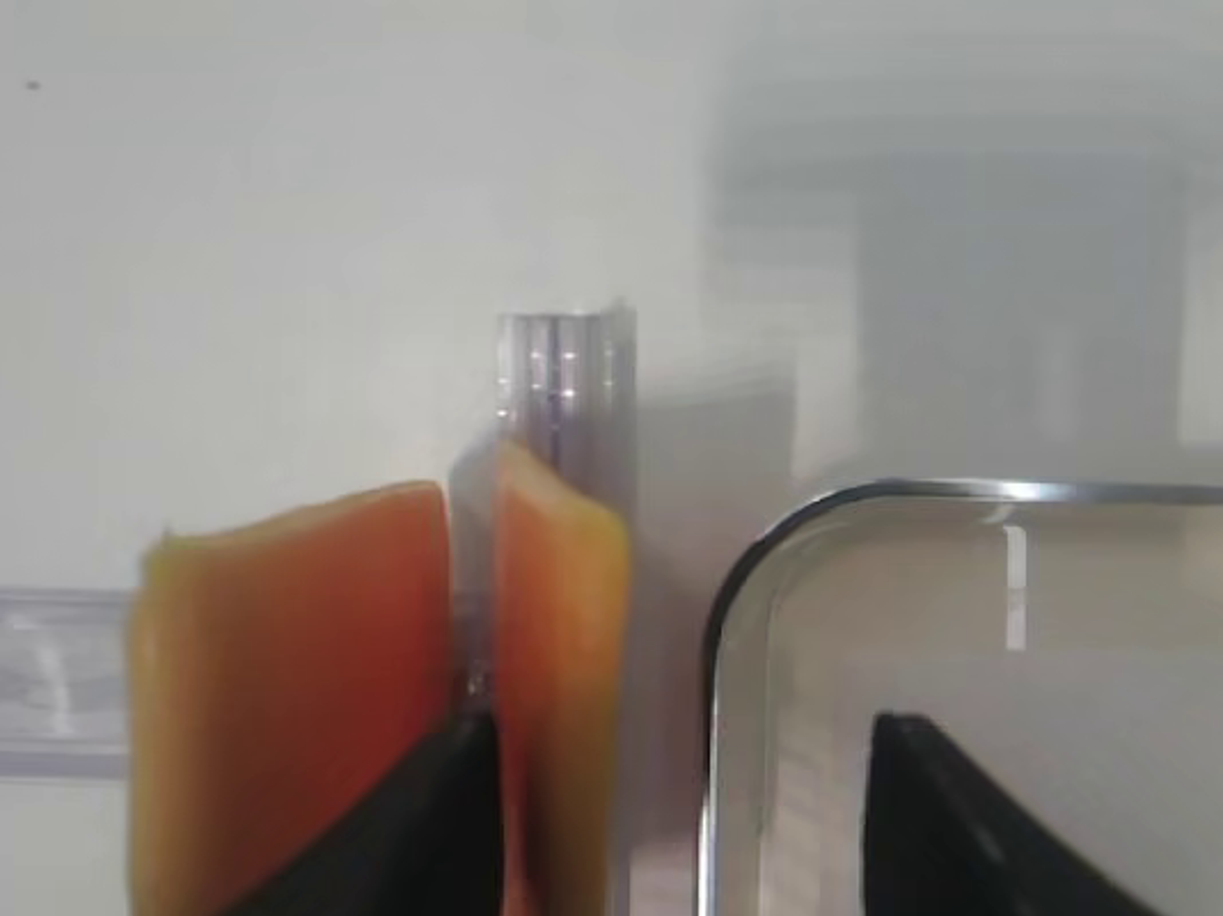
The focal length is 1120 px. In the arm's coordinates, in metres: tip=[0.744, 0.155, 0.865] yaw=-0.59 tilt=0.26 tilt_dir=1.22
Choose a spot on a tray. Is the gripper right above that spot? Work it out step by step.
Tray: at (731, 603)
Going straight down, the gripper lands at: (705, 612)
Error right in the picture ≈ 0.005 m
Error up in the picture ≈ 0.002 m
Picture right, in the arm's axes = (cos(yaw), sin(yaw)) = (cos(-0.59), sin(-0.59)) = (0.831, -0.556)
Picture up, in the arm's axes = (-sin(yaw), cos(yaw)) = (0.556, 0.831)
Move = error right × picture right + error up × picture up = 0.005 × (0.831, -0.556) + 0.002 × (0.556, 0.831) = (0.005, -0.001) m
Goal = tip + move = (0.744, 0.155) + (0.005, -0.001) = (0.749, 0.154) m
Distance to move = √(0.005² + (-0.001)²) = 0.005 m
Lined up (within 0.02 m)? 0.005 < 0.02, so yes
